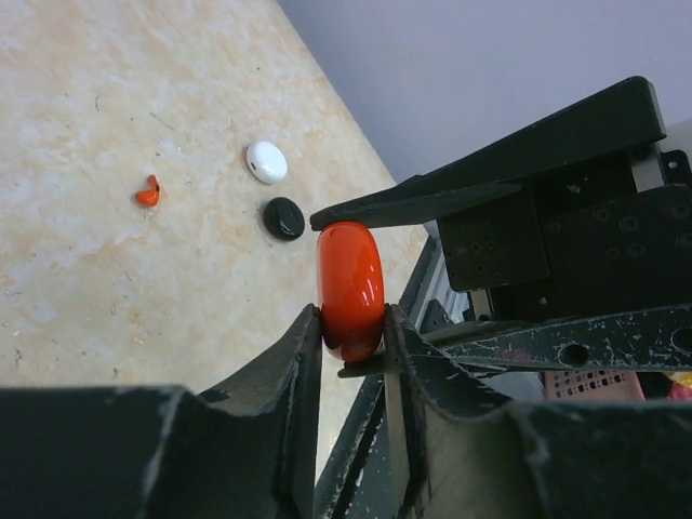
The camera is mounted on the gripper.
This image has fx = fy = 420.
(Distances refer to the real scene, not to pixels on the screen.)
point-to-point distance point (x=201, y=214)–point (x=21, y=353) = 7.0 inches
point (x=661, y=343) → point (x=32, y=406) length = 6.3 inches
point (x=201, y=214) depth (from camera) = 14.9 inches
